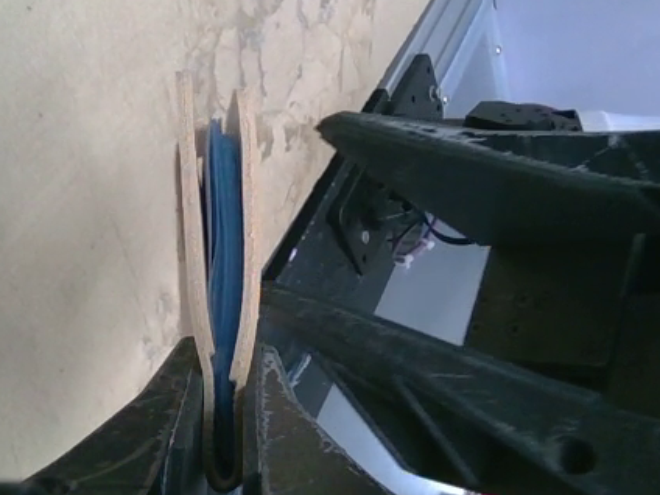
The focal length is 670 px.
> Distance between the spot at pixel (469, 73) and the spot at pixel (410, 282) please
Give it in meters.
0.233
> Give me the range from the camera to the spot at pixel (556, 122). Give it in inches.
18.9
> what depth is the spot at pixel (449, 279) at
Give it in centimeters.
70.8
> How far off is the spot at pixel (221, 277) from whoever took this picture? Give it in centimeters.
12.2
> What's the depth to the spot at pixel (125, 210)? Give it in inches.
12.3
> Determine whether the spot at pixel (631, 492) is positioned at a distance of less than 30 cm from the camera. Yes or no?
yes
